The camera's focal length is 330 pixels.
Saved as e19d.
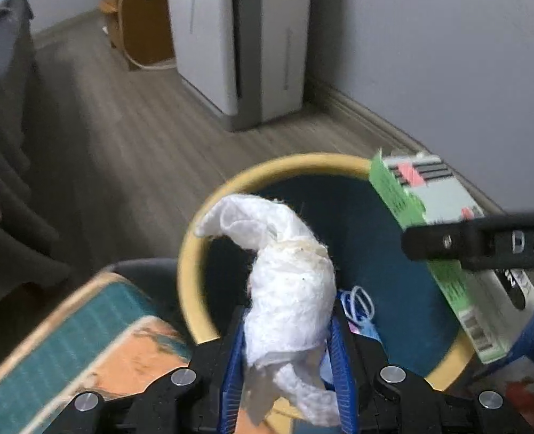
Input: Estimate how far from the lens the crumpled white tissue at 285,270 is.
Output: 0.112 meters
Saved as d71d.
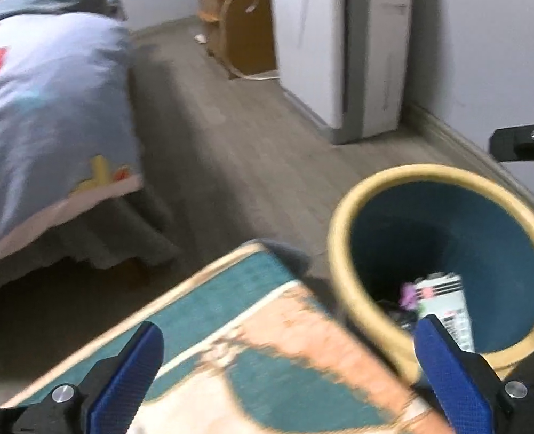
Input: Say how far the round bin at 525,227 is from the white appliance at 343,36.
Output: 0.581 meters
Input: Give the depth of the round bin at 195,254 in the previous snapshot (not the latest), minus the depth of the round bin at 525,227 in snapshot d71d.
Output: -0.040 meters
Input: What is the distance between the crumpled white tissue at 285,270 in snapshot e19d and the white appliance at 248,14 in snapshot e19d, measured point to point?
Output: 0.676 meters
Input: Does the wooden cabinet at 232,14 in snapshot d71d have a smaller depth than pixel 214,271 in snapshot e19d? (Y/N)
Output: N
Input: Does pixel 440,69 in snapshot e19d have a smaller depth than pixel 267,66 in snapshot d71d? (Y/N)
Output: Y
